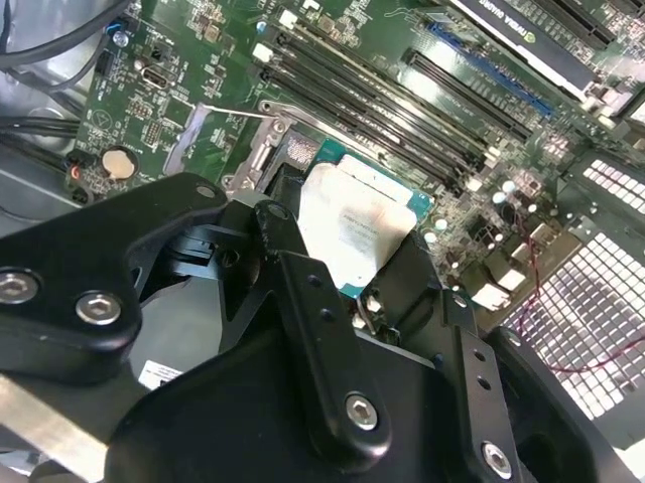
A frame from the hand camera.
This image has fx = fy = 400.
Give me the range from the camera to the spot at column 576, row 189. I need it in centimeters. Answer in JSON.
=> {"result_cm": 25.9}
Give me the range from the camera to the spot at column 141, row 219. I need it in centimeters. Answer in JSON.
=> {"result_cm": 8.6}
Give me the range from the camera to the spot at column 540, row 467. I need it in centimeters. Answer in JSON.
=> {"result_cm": 9.2}
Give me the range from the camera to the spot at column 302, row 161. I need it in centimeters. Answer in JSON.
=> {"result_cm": 25.7}
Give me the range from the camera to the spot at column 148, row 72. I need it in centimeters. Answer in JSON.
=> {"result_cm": 22.2}
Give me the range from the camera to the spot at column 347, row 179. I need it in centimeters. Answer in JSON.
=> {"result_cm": 13.9}
